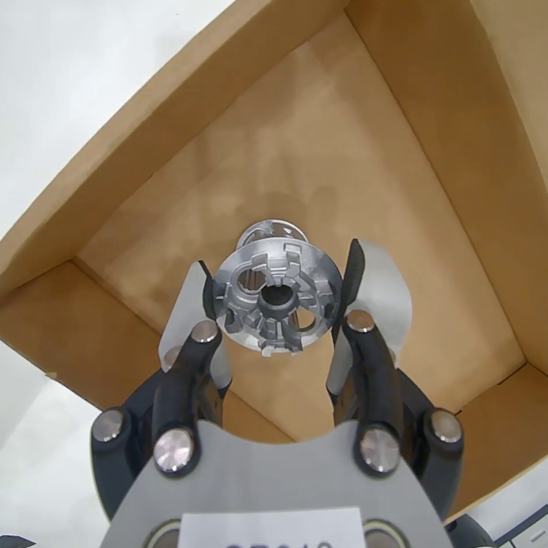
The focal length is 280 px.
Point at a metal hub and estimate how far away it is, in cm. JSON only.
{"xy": [277, 277], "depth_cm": 10.6}
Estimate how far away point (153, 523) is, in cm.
4.6
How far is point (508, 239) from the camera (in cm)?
14.1
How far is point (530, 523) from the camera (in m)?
1.76
